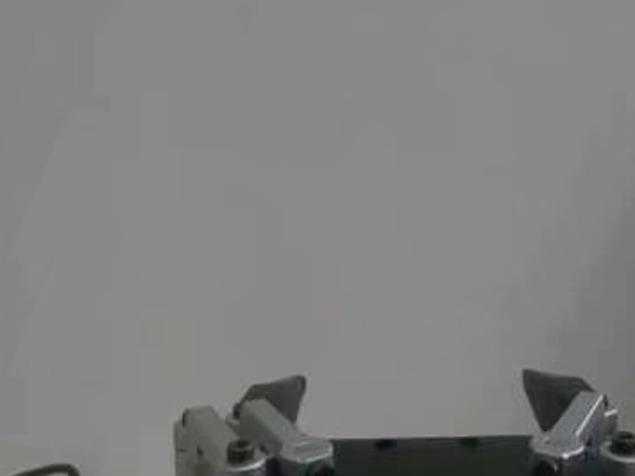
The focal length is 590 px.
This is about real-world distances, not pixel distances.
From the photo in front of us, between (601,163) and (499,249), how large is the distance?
15.2 centimetres

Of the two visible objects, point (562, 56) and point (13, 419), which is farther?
point (562, 56)

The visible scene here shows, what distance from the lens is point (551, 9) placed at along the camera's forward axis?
607mm

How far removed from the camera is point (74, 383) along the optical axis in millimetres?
548

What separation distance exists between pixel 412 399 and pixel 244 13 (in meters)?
0.405

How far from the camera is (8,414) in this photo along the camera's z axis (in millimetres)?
542

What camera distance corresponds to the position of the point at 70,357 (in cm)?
54.9

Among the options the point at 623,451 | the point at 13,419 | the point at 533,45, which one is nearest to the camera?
the point at 623,451

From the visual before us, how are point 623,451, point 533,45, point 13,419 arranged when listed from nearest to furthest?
point 623,451, point 13,419, point 533,45

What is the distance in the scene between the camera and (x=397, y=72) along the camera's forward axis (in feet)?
1.931

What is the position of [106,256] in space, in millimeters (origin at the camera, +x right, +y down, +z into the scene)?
(-186, 18, 557)

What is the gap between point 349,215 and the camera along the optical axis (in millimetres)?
577

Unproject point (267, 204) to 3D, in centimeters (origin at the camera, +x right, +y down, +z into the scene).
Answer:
(-4.5, -3.1, 57.1)

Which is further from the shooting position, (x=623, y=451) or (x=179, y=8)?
(x=179, y=8)

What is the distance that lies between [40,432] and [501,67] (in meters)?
0.556

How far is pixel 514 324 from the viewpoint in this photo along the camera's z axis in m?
0.586

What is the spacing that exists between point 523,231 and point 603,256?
98mm

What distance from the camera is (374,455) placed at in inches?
6.08

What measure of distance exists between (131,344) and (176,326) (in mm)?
41

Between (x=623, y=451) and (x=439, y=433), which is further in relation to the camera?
(x=439, y=433)

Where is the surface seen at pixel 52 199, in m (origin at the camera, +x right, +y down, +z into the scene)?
(-0.230, -0.033, 0.557)

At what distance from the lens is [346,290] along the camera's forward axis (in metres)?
0.573

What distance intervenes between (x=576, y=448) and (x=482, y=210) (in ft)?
1.544
